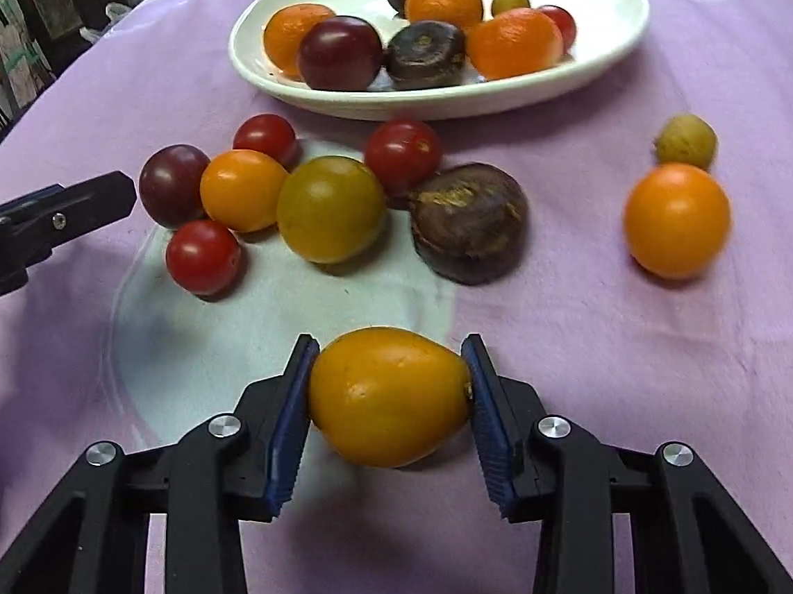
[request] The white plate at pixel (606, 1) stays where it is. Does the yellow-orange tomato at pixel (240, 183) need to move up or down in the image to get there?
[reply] up
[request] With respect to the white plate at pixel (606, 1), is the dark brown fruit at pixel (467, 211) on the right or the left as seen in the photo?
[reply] left
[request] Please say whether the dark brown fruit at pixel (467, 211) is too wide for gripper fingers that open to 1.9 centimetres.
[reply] yes
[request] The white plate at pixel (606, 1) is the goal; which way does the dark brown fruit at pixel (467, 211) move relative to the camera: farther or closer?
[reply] farther
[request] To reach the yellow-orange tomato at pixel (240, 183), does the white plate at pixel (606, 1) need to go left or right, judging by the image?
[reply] left
